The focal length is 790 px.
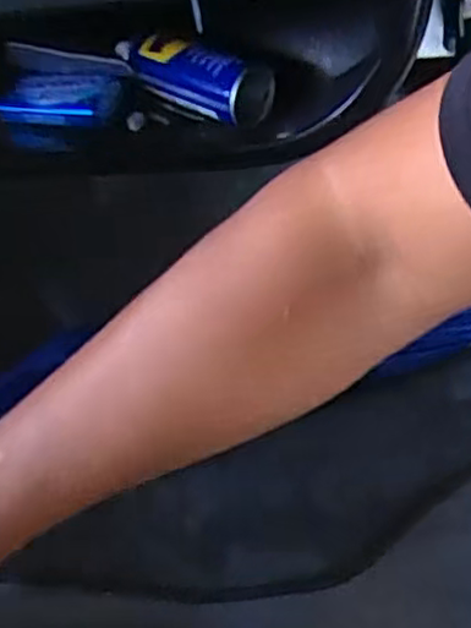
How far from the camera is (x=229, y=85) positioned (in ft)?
1.665

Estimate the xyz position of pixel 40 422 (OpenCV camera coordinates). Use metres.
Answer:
(-0.085, 0.047, 0.352)

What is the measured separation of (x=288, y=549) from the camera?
27.90 inches

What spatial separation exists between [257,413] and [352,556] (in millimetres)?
404

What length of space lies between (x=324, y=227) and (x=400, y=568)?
18.15 inches

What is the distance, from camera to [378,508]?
723mm

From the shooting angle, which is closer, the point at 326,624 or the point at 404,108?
the point at 404,108

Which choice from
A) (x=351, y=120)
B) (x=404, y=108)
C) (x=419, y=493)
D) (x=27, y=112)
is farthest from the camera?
(x=419, y=493)

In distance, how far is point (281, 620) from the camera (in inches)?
25.54

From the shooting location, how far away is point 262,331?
1.044 feet

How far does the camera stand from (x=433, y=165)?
0.274 meters

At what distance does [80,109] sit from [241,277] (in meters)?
0.285

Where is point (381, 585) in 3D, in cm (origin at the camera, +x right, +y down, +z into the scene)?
(12.1, 22.5, 65.9)

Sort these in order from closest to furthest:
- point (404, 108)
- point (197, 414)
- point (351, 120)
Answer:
point (404, 108), point (197, 414), point (351, 120)

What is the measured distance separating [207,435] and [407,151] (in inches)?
5.91

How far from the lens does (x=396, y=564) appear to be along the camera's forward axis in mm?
677

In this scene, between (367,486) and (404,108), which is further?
(367,486)

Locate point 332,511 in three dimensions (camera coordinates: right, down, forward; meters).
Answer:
(0.089, 0.180, 0.726)

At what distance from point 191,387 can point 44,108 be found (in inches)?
12.20

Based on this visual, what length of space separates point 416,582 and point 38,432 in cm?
41.7

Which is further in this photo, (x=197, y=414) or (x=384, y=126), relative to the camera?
(x=197, y=414)

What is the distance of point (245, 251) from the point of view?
319 mm

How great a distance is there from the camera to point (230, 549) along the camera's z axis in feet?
2.328
